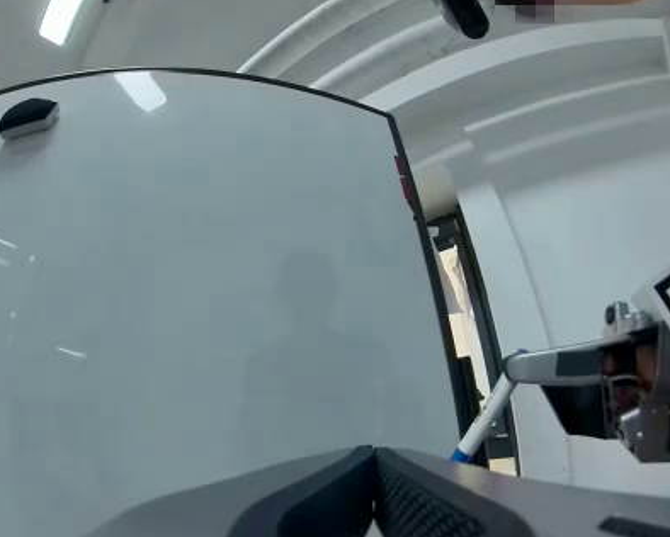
Is the spot at pixel x=186, y=457 or is the spot at pixel x=408, y=101 the farther one from the camera? -> The spot at pixel x=408, y=101.
What is the depth value of the spot at pixel x=318, y=124? [inches] -> 18.7 in.
The spot at pixel x=403, y=92 and the spot at pixel x=585, y=328: which one is nearer to the camera? -> The spot at pixel x=585, y=328.
How far are the spot at pixel x=514, y=491 and the spot at pixel x=585, y=328 from each other? [inches] -> 26.1 in.
camera to the spot at pixel x=514, y=491 distance pls
[inches] -> 1.7 in.
Checking: how far is the spot at pixel x=466, y=376 from my camera right now? [inches] -> 12.1 in.
